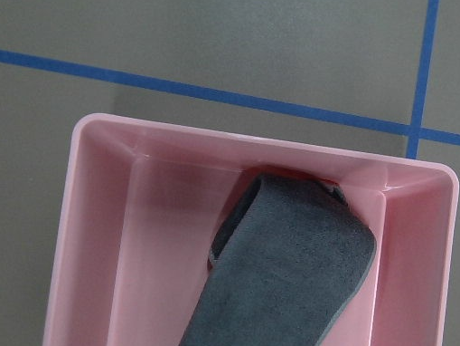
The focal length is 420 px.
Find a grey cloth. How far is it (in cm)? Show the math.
Position in the image: (293, 254)
Endpoints: (212, 263), (343, 308)
Size in the image = sqrt((343 - 212)^2 + (308 - 263)^2) = 139 px
Real size ≈ 11.2 cm
Depth = focal length * real size / size in the image = 420 * 11.2 / 139 = 33.8 cm
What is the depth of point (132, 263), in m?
0.348
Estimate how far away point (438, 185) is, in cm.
29.1
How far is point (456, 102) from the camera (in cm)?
38.7
